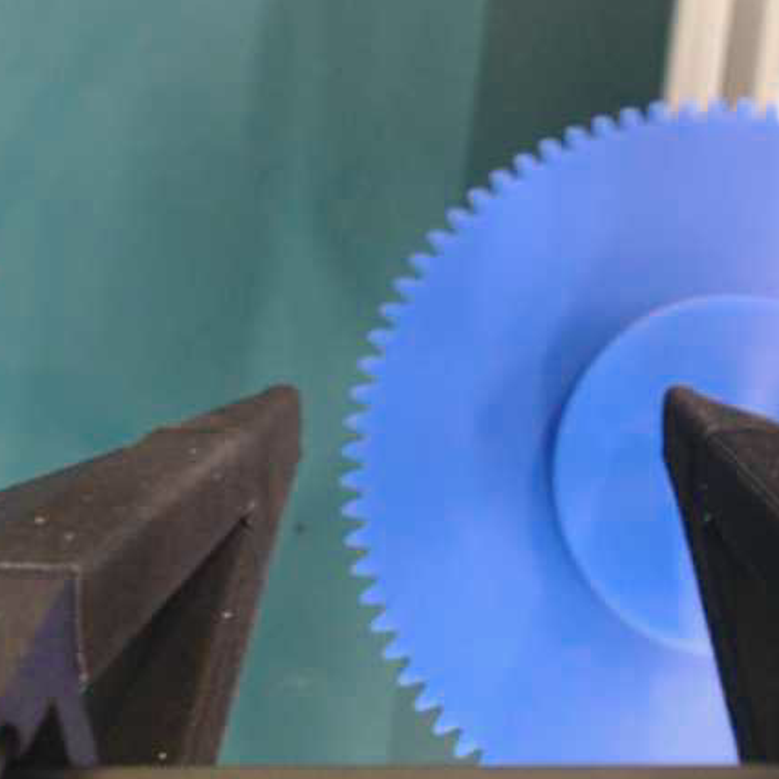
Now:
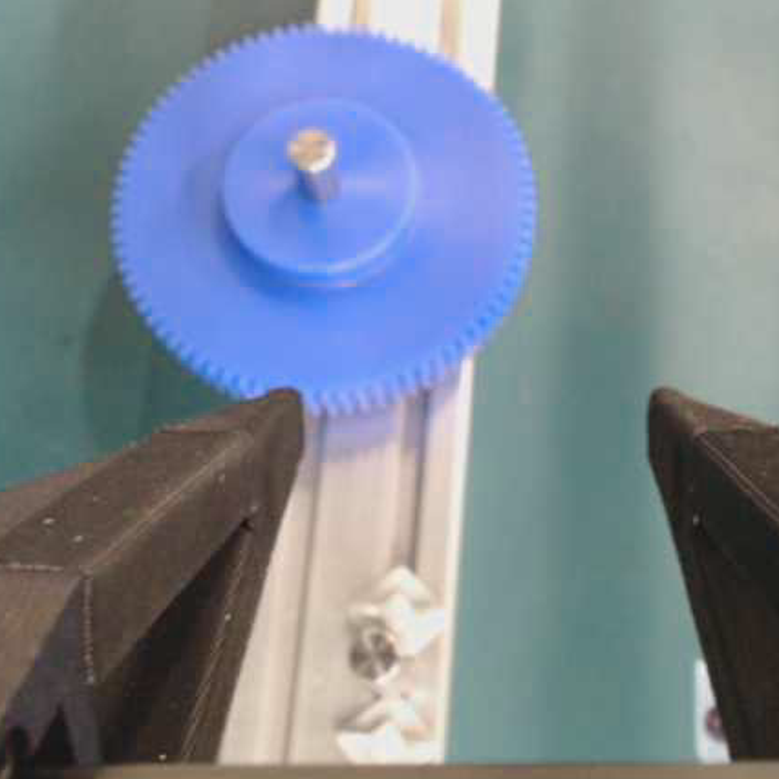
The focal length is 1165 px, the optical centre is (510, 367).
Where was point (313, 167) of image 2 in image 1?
hidden
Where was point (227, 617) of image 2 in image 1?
on the gripper
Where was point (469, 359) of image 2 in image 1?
out of view
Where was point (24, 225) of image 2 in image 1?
[206, 367]
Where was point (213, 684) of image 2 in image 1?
on the gripper
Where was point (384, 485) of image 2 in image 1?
out of view
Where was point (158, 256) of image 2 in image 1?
[444, 568]
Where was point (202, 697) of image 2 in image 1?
on the gripper
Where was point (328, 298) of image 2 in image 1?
hidden
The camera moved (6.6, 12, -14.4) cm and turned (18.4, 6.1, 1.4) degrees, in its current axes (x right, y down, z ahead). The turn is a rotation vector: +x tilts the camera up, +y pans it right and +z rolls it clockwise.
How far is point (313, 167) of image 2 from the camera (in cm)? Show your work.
Match in image 1: hidden, so can't triangulate
Depth by eye ≈ 28.8 cm
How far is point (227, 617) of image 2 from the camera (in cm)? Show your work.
Match in image 1: it moves with the camera, so can't triangulate
Depth by eye ≈ 13.4 cm
